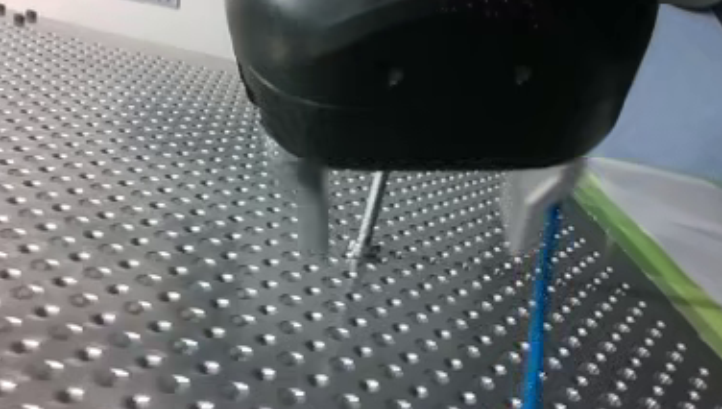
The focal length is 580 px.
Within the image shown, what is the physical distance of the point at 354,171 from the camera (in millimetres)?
427

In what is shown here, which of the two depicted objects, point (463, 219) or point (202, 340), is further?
point (463, 219)

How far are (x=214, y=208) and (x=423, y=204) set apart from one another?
14.7cm

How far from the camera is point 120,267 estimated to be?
25.0 cm

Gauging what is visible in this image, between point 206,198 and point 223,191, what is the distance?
0.015 m

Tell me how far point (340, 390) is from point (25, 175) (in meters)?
0.207

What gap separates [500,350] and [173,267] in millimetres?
151

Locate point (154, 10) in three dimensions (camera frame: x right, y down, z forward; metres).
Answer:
(-0.362, -0.341, 1.049)

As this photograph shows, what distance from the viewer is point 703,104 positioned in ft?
3.071

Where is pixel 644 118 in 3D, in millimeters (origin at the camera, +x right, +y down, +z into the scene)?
(445, -136, 916)

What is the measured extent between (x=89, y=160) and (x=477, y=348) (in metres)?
0.238

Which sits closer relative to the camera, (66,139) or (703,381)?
(703,381)

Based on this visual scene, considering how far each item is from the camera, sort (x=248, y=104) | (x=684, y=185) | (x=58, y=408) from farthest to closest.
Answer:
(x=684, y=185), (x=248, y=104), (x=58, y=408)

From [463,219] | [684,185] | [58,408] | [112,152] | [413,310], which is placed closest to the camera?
[58,408]

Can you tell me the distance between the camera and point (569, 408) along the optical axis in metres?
0.237

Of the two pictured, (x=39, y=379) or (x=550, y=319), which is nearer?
(x=39, y=379)

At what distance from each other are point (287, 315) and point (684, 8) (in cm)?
116.1

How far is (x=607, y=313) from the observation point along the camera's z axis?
0.322 meters

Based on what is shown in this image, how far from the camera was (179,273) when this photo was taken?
10.28 inches

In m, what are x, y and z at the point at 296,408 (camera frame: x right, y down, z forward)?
(-0.022, 0.071, 0.201)

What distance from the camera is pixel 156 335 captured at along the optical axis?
0.716ft

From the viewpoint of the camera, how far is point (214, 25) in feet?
3.512

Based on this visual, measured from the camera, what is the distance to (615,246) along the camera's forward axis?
1.388 feet
